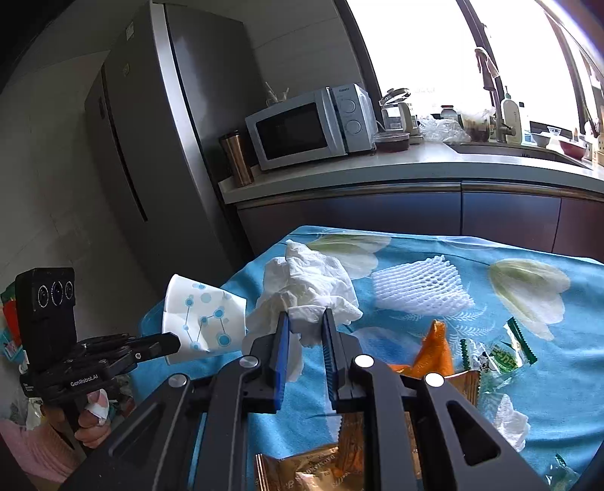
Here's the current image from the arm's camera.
In camera coordinates, the crumpled tissue at (313, 287) has a depth of 128 mm.
Of the two, the spot at pixel (391, 263) and the spot at pixel (385, 229), the farther is the spot at pixel (385, 229).
Between the spot at pixel (376, 292) and the spot at pixel (147, 284), the one lying at greater depth is the spot at pixel (147, 284).
